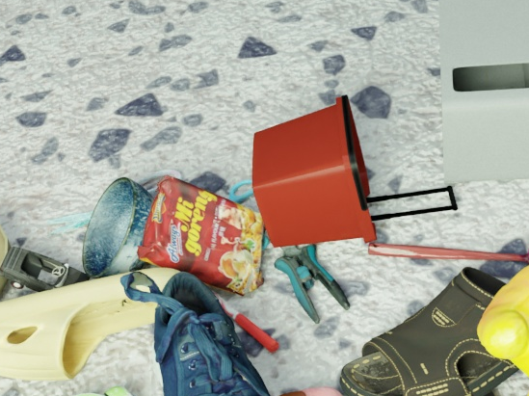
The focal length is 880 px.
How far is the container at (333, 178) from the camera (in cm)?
94.4
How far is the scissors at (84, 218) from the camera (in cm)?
104.9
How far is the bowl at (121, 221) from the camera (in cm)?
96.4
